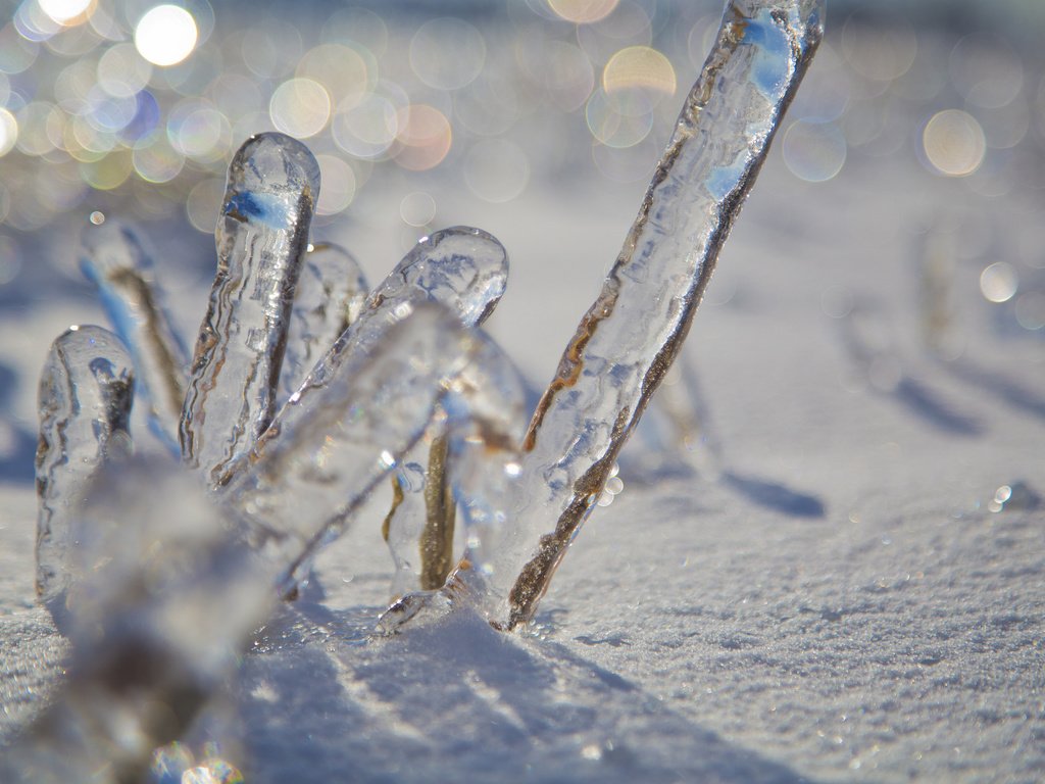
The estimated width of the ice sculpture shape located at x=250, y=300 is 1 cm.
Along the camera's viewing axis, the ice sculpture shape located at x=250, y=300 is 14 cm out.
